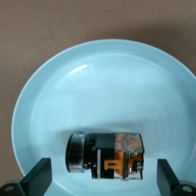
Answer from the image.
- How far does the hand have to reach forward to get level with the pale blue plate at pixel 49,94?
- About 0.3 inches.
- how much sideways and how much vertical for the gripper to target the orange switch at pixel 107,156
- Right by 0.1 inches / up by 0.7 inches.
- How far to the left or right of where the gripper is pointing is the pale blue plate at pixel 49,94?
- Left by 2.0 inches.
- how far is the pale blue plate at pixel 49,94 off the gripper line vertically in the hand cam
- Up by 2.7 inches.
